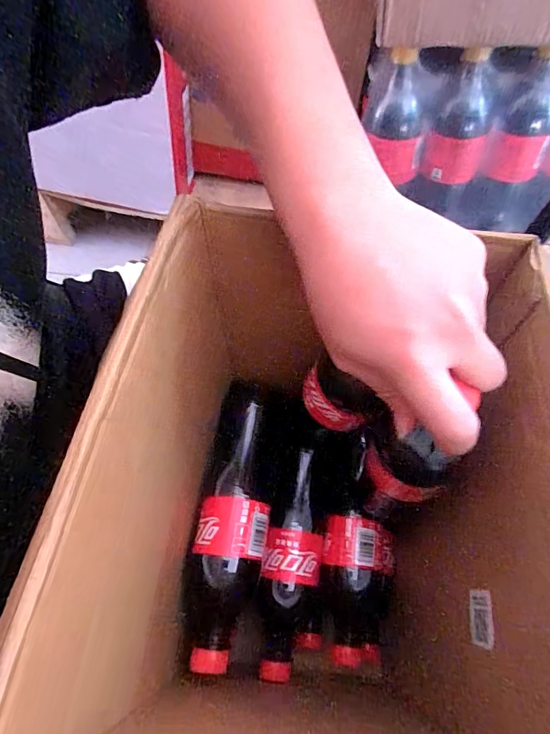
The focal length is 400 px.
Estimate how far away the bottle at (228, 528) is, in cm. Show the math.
Edges: (261, 387), (196, 675)
Physical size ≈ 26.7 cm
Size in pixels = sqrt((261 - 196)^2 + (675 - 387)^2) = 295 px
Distance from the camera = focal length * physical size / size in pixels = 400 * 26.7 / 295 = 36.2 cm
